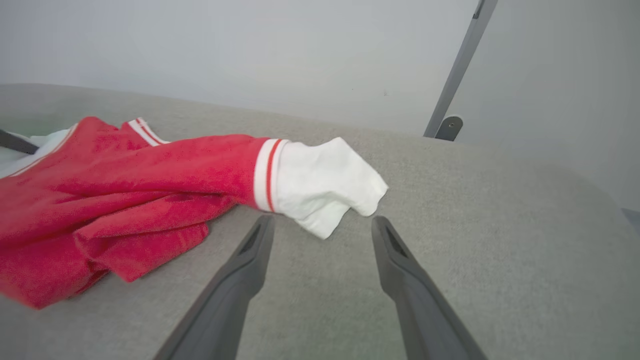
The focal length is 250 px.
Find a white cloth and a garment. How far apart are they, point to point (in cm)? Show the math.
White cloth: pixel (330, 183), depth ≈ 20.8 cm
Garment: pixel (112, 198), depth ≈ 17.9 cm
Difference in the image plane ≈ 16.4 cm
Depth difference = 20.8 − 17.9 = 2.9 cm
Distance = √(difference in the image plane² + depth difference²) = √(16.4² + 2.9²) = 16.7 cm
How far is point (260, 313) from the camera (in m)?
0.179
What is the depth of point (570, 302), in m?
0.193
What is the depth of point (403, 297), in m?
0.076
